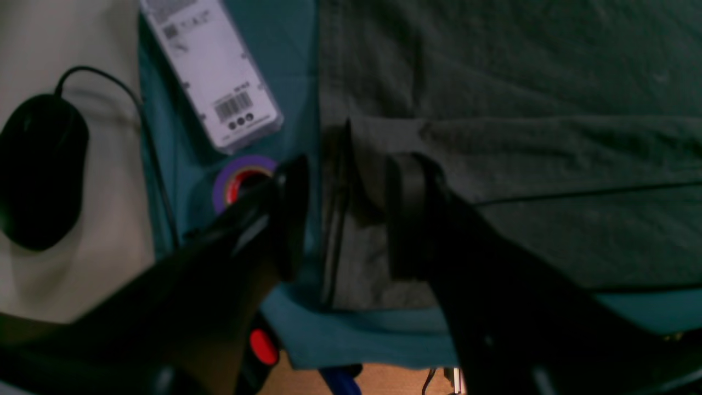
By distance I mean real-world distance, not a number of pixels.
Estimate the distance that separates the spot at pixel column 142, row 248 and the spot at pixel column 405, row 288. 18.7 cm
what depth is the spot at pixel column 295, row 89 at 20.3 cm
Is the black mouse less than 40 cm out from the lens? Not visible? Then just say skip. yep
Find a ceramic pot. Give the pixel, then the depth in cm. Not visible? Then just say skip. skip
Distance of the white labelled box from the lens? Not visible? Then just say skip. 19.0 cm
